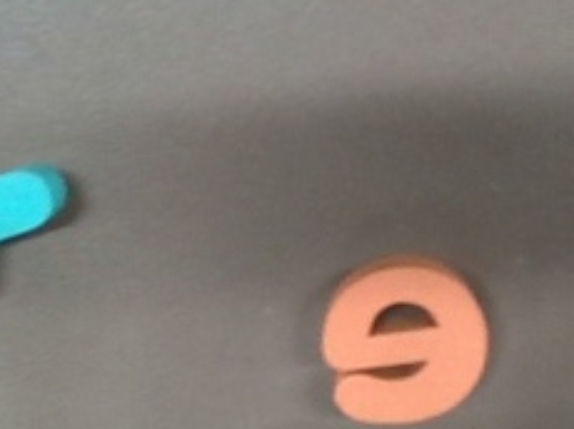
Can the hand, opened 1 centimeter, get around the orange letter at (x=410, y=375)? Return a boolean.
false

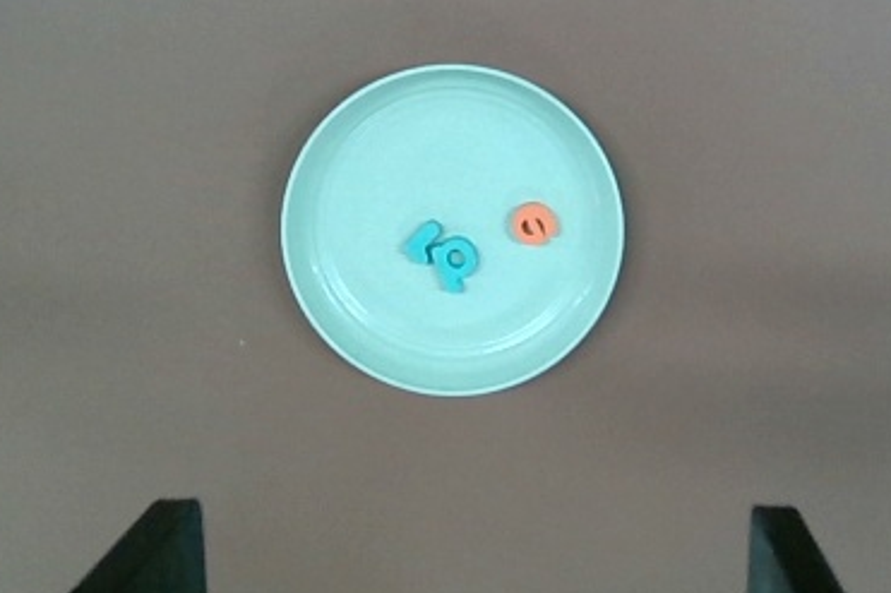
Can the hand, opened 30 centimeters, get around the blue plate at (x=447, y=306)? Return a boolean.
true

